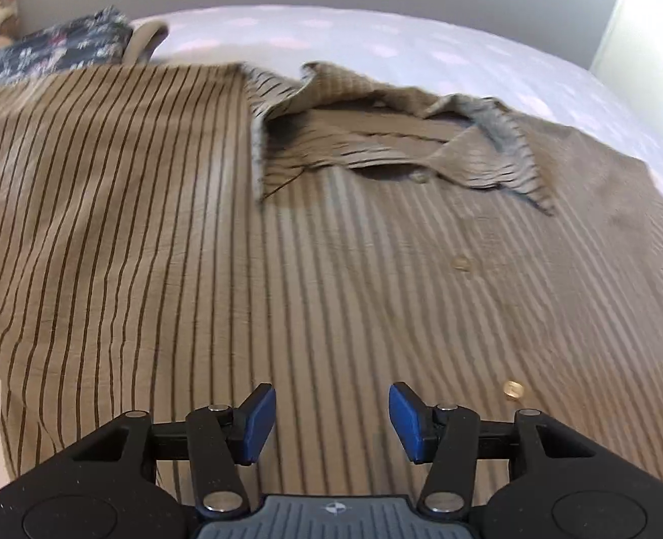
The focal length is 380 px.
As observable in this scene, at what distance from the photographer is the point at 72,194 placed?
0.230 m

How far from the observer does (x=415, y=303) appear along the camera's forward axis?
239 mm

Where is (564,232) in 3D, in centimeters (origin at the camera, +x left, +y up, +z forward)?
(-21.8, 4.0, 30.9)

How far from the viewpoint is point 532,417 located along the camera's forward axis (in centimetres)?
8.7

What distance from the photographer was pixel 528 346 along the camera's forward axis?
22.9 centimetres

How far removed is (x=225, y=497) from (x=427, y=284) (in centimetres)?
21.1

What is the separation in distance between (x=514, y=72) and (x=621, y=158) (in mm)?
267

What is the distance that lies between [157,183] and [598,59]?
2.125 m

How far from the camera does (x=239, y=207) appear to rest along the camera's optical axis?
0.888 ft

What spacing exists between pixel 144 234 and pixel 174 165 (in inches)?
2.93

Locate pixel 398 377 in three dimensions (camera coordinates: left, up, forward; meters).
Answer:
(-0.038, -0.061, 0.206)

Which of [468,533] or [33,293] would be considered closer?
[468,533]

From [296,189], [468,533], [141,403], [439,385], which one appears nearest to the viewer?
[468,533]

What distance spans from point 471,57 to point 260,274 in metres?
0.619

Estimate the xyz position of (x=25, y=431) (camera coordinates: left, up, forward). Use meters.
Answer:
(0.165, -0.081, 0.138)

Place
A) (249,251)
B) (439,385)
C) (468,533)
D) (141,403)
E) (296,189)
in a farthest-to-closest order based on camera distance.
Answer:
(296,189) > (249,251) > (439,385) > (141,403) > (468,533)

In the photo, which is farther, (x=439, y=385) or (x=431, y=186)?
(x=431, y=186)

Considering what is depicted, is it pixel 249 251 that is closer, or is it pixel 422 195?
pixel 249 251

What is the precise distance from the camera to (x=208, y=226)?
0.843 feet

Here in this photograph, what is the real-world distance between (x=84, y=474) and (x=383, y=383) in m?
0.168

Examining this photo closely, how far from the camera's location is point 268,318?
221mm

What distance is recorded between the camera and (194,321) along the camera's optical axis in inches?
8.41

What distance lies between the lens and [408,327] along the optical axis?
22.7 cm
